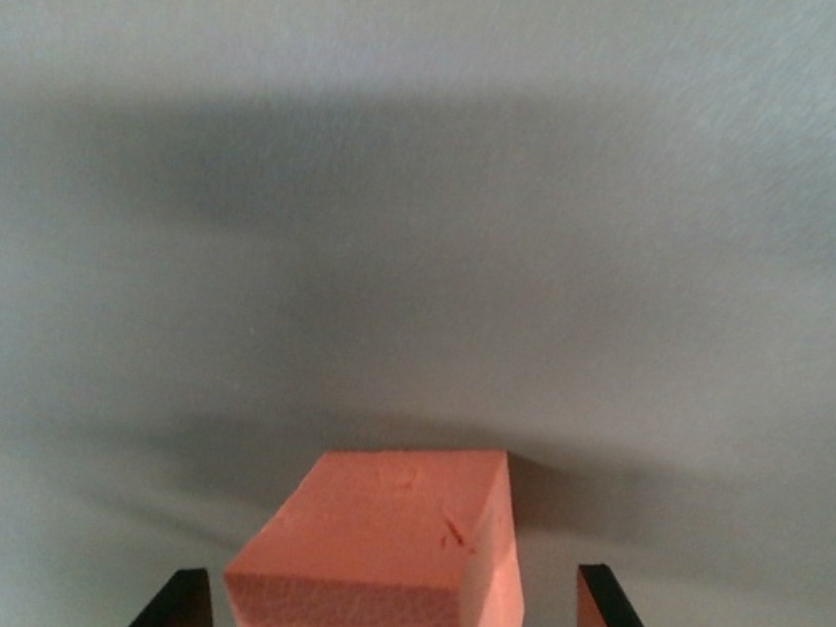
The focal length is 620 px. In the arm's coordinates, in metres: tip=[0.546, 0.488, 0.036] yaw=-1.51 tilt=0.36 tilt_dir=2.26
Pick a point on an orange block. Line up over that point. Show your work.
Orange block: at (386, 592)
Spot straight below the gripper: (395, 577)
Offset right in the picture ≈ 0.010 m
Offset up in the picture ≈ 0.022 m (as if seen from straight overhead; perspective puts the point's pixel below the landing spot)
Picture right, in the arm's axes = (cos(yaw), sin(yaw)) = (cos(-1.51), sin(-1.51)) = (0.061, -0.998)
Picture up, in the arm's axes = (-sin(yaw), cos(yaw)) = (0.998, 0.061)
Move = offset right * picture right + offset up * picture up = 0.010 * (0.061, -0.998) + 0.022 * (0.998, 0.061) = (0.023, -0.009) m
Goal = tip + move = (0.546, 0.488) + (0.023, -0.009) = (0.569, 0.479) m
Length of the move = sqrt(0.023^2 + (-0.009)^2) = 0.025 m
Lined up before moving (within 0.02 m)? 0.025 >= 0.02, so no
